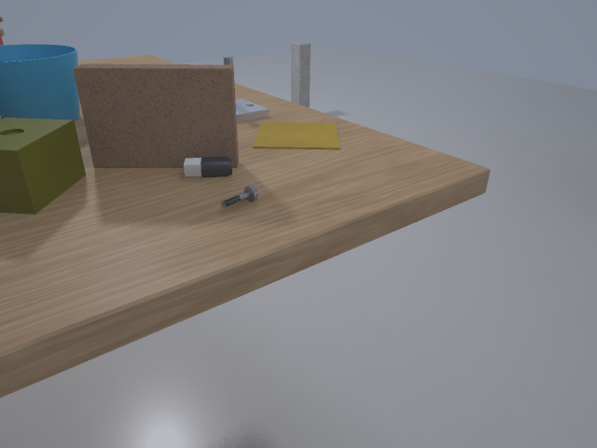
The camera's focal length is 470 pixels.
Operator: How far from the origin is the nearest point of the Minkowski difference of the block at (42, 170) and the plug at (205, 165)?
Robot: 0.10m
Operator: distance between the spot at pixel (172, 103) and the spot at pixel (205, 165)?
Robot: 0.07m
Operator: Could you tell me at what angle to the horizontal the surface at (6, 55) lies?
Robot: 83°
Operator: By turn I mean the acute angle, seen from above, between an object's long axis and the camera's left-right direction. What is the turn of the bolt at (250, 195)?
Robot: 47°
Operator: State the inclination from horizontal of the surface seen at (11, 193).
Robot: 90°
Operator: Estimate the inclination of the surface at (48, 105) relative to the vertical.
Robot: 10°
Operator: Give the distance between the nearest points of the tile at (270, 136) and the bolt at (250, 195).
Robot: 0.13m
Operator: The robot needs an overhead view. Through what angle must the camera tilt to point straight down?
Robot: 62°
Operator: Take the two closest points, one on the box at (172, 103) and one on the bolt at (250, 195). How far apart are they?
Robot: 0.07m
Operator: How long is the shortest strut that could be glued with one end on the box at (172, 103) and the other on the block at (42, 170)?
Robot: 0.02m
